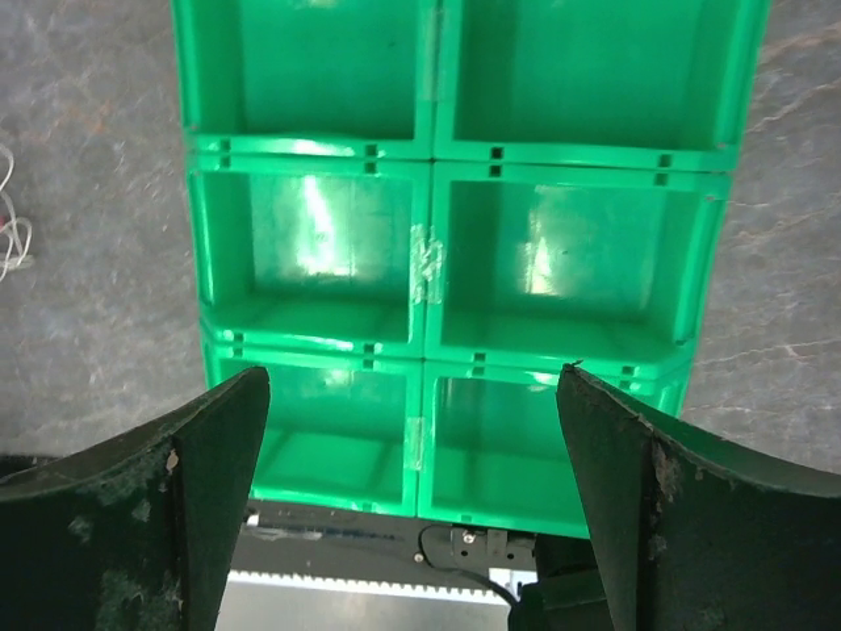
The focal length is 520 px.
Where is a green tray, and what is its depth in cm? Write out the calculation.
Position in the image: (637, 84)
Endpoints: (439, 85), (750, 85)
Apparent size = 750 − 439 = 311 px
Physical size ≈ 17.8 cm
Distance = focal length × physical size ÷ apparent size = 520 × 17.8 ÷ 311 = 29.8 cm
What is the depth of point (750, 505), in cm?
6.5
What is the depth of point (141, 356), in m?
0.447
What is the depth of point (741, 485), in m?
0.067
